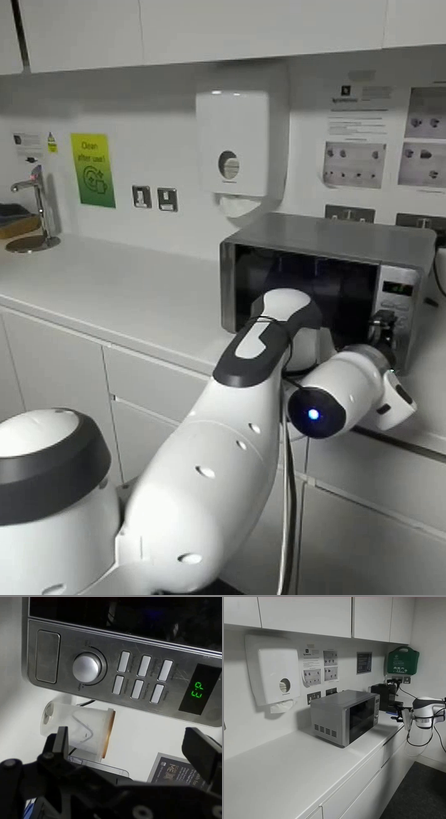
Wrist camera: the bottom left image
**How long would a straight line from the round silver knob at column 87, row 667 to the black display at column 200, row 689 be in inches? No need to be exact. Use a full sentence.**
The vector from the round silver knob at column 87, row 667 to the black display at column 200, row 689 has a length of 5 inches.

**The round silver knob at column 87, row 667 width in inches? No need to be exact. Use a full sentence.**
Side to side, the width of the round silver knob at column 87, row 667 is about 1 inch.

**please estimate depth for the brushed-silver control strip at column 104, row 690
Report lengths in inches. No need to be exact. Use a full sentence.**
The camera's distance to the brushed-silver control strip at column 104, row 690 comes out to 10 inches.

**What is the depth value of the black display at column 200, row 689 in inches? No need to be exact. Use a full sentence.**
From the lens, the black display at column 200, row 689 is about 9 inches away.

